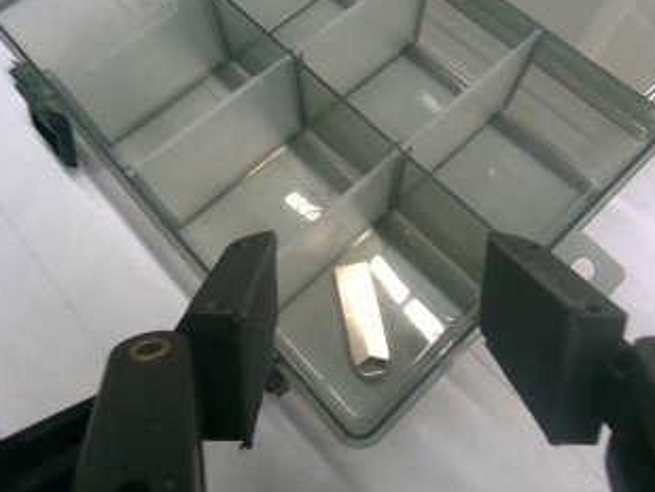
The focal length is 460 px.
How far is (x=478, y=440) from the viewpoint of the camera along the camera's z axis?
0.14 metres

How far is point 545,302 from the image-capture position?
0.240 ft

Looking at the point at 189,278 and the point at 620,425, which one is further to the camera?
the point at 189,278

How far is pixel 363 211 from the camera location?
0.14 meters

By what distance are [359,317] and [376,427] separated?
0.05 metres

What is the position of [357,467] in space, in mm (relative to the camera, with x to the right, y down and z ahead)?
(9, 68, 142)

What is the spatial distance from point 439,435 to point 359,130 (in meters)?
0.10

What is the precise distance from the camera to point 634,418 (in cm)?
6.0

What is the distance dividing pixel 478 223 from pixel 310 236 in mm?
46

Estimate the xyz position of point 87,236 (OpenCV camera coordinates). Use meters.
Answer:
(-0.089, -0.004, 0.173)

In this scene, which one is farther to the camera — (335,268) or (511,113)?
(511,113)

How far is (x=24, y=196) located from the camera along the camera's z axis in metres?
0.18

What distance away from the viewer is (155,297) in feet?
0.54

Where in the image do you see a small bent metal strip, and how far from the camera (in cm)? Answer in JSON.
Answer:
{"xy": [363, 323], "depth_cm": 15.2}

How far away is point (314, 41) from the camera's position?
147mm

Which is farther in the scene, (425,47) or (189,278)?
(425,47)

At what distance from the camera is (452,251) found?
0.504 ft

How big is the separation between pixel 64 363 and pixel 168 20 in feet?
0.41
